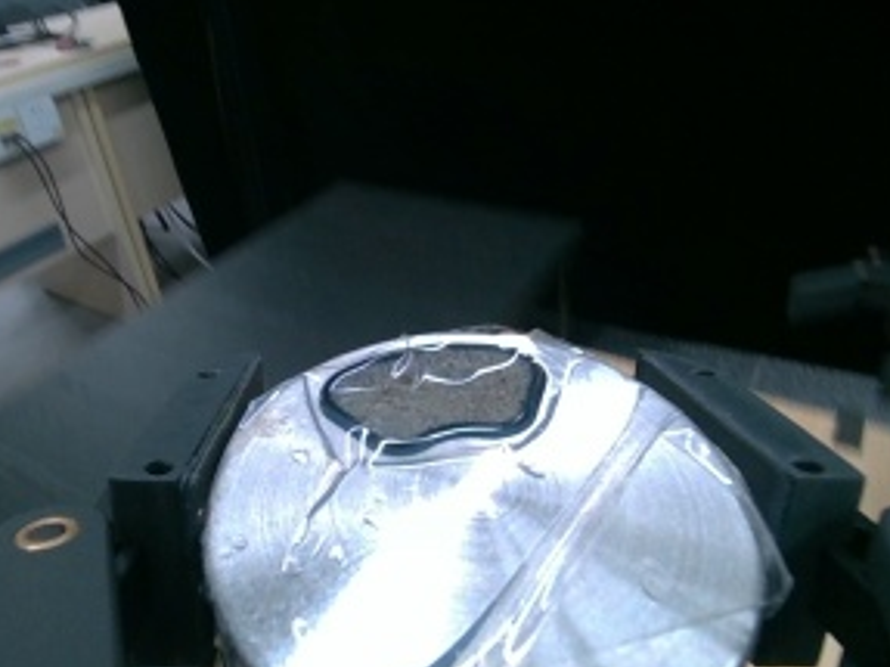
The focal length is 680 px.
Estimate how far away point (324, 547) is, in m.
0.071
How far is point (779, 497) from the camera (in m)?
0.075
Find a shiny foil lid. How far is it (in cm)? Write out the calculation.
Position in the image: (469, 532)
Endpoints: (206, 532), (767, 532)
Size in the image = 767 - 206 = 561 px
Physical size ~ 6.2 cm
Distance = focal length * physical size / size in the image = 680 * 6.2 / 561 = 7.5 cm
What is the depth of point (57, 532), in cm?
7.2
